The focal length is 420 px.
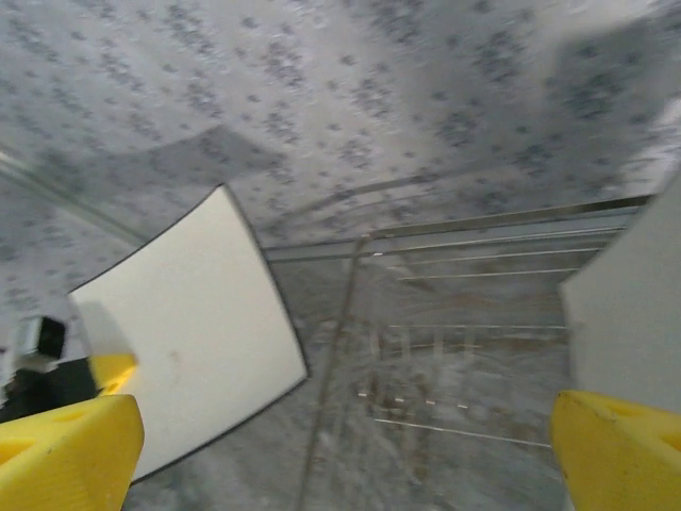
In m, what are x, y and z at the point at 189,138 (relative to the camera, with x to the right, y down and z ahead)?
(-0.187, -0.144, 0.509)

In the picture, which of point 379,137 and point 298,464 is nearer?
point 379,137

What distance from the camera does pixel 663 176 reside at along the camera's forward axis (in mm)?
395

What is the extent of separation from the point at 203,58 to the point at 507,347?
16.59 inches

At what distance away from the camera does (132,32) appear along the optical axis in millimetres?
379

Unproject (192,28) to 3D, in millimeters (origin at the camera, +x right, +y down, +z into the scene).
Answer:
(-131, -200, 361)

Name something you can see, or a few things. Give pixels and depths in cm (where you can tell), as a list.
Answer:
- held plate [182,352]: 40.3 cm
- rack wires [447,320]

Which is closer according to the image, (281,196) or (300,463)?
(300,463)

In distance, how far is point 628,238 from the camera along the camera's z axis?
306 millimetres

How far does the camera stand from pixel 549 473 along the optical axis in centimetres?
37.0

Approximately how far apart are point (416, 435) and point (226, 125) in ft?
1.331

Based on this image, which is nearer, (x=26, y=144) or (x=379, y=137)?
(x=379, y=137)

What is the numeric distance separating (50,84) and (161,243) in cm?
23.9

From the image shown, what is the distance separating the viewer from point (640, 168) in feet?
1.291

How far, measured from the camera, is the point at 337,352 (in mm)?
557

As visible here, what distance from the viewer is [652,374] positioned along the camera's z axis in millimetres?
270

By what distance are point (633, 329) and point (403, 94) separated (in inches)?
10.38

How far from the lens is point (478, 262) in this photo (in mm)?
506
